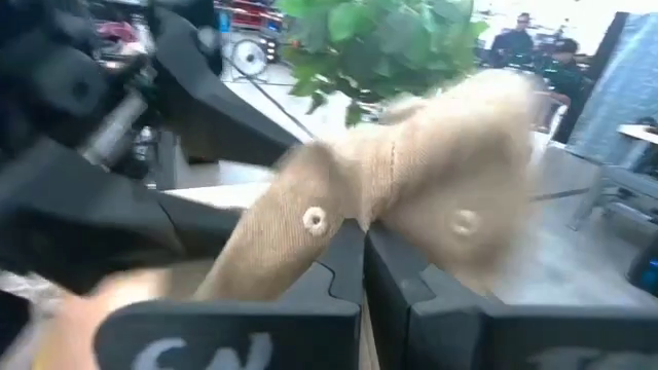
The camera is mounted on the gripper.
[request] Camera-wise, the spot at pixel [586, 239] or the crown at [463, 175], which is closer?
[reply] The crown at [463, 175] is closer to the camera.
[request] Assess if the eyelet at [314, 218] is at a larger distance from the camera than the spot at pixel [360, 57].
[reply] no
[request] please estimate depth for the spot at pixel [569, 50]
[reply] Estimated at 331.0 cm.
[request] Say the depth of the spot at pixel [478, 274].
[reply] I'd say 10.9 cm.
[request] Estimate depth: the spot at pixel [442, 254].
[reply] Close to 10.9 cm.
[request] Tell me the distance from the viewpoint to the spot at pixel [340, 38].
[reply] Looks like 29.0 cm.
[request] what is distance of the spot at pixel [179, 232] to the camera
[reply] Depth: 11.7 cm.
